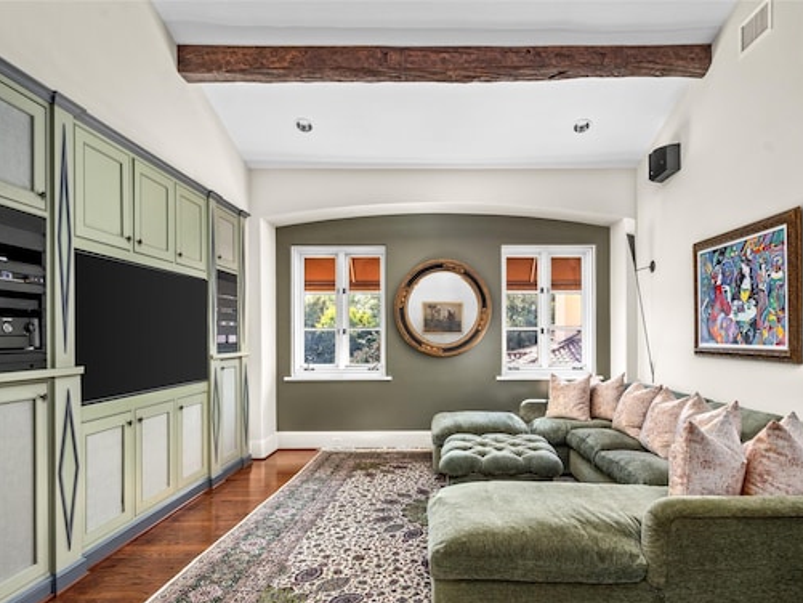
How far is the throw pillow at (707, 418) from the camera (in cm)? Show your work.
Endpoints: (679, 419), (741, 422)
Real size: about 32.8 cm
Size in the image = sqrt((741 - 679)^2 + (422 - 419)^2) = 62 px
Focal length: about 520 px
Depth = focal length * real size / size in the image = 520 * 32.8 / 62 = 275.1 cm
